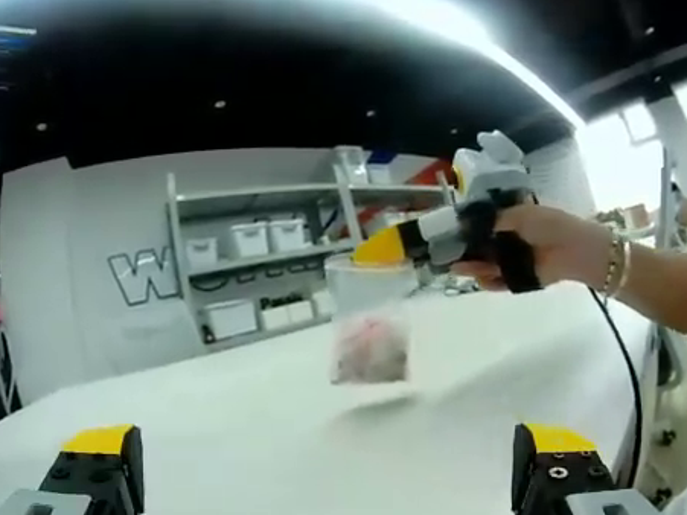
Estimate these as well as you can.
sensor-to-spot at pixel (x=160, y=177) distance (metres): 2.72
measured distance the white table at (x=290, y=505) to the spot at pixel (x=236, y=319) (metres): 2.35
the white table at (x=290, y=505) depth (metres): 0.15
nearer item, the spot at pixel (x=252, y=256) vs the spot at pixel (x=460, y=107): spot at pixel (x=252, y=256)
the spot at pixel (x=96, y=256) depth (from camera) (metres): 2.22
